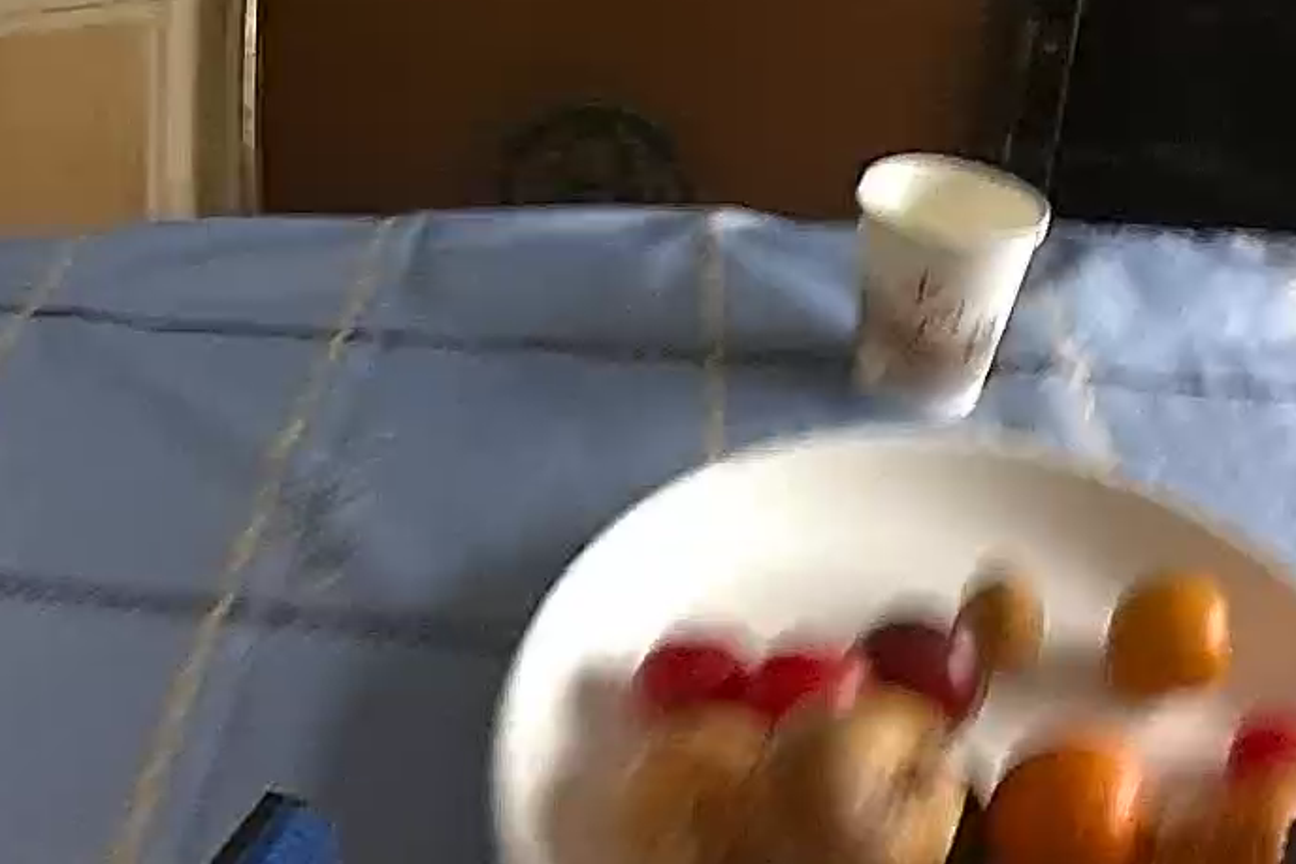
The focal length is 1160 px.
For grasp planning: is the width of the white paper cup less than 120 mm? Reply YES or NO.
YES
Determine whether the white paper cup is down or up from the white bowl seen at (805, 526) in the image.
up
